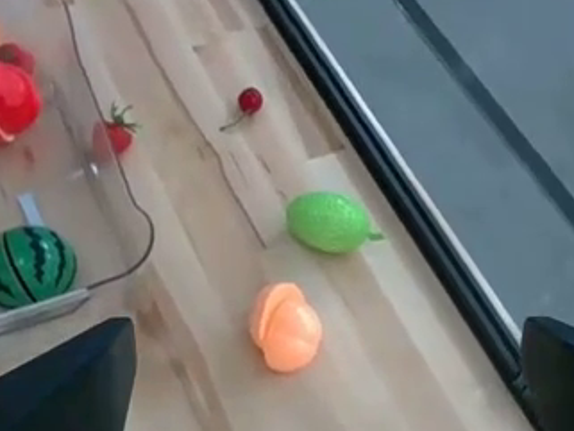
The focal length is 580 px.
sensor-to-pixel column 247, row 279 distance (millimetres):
467
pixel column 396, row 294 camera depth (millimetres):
489
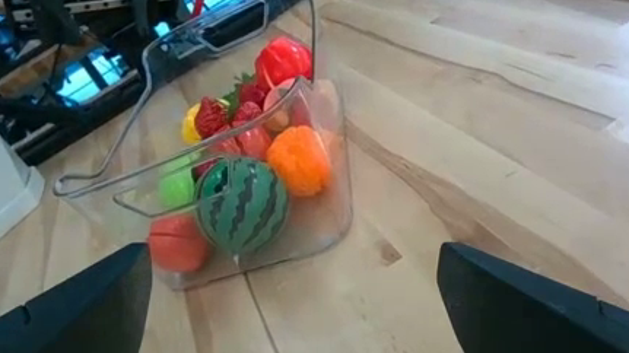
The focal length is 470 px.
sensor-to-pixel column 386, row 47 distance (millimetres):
480
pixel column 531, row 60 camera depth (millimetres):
365
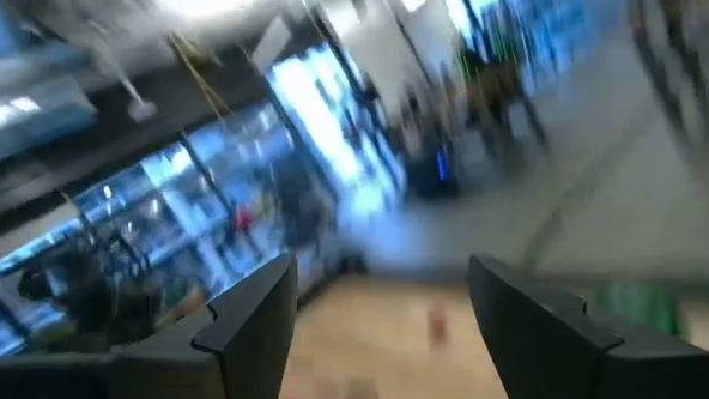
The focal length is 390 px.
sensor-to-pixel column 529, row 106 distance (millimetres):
3861
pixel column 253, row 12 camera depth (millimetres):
3711
